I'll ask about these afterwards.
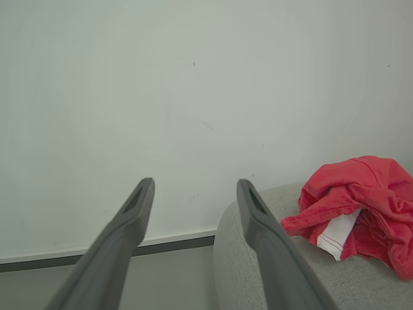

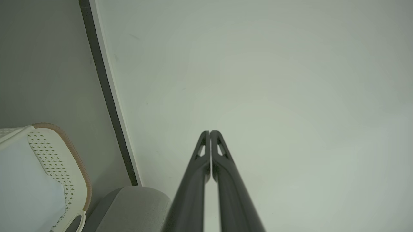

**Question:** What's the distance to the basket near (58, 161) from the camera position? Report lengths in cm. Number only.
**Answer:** 40.9

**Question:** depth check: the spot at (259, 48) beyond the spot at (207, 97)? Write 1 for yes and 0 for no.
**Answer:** 0

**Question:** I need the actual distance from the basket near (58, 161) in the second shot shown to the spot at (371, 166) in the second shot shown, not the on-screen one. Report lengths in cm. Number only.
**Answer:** 142.5

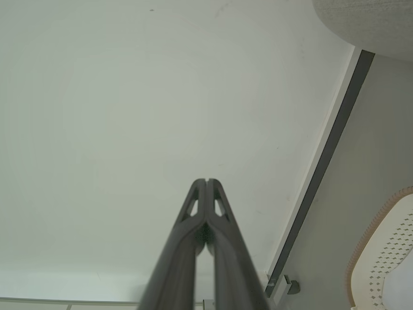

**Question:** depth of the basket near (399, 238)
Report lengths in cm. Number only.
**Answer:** 42.2

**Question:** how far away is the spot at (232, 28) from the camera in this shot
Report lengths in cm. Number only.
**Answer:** 58.4

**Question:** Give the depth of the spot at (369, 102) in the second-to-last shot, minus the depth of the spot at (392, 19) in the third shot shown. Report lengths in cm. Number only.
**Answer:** 45.4

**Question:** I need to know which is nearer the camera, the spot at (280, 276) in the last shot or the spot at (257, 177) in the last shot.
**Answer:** spot at (257, 177) in the last shot

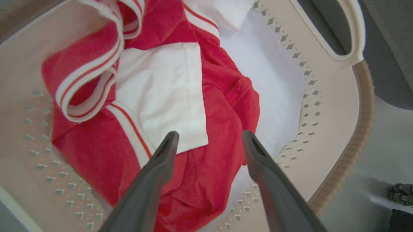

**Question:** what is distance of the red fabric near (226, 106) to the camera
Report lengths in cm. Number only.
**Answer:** 16.0

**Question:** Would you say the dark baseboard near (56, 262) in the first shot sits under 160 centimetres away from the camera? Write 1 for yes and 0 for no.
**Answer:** 1

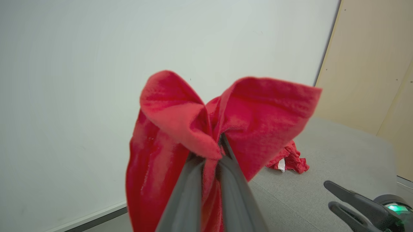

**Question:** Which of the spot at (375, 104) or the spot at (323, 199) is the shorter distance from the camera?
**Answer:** spot at (323, 199)

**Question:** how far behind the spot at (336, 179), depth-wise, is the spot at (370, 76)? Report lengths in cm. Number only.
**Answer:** 63.5

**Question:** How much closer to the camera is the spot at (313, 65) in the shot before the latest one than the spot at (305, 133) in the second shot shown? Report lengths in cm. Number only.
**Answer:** 60.3

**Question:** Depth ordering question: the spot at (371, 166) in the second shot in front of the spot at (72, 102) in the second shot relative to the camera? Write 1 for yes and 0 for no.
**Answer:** 0

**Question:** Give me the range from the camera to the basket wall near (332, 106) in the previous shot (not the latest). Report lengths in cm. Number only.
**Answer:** 16.2

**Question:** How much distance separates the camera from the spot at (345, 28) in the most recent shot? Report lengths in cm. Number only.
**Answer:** 121.9

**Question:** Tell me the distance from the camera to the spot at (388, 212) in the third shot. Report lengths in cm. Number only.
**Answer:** 39.7

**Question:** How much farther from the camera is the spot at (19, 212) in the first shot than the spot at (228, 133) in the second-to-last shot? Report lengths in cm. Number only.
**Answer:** 46.3

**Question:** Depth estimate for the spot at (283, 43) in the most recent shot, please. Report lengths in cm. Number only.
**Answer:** 100.6

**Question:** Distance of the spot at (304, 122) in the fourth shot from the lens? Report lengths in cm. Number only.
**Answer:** 18.2

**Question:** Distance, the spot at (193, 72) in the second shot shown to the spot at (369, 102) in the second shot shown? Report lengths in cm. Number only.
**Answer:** 80.1

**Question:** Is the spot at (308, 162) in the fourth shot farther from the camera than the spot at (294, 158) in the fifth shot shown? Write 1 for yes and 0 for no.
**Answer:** 0

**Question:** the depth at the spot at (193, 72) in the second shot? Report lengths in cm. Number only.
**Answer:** 66.4

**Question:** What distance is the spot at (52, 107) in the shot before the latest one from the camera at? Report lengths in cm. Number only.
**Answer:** 15.1

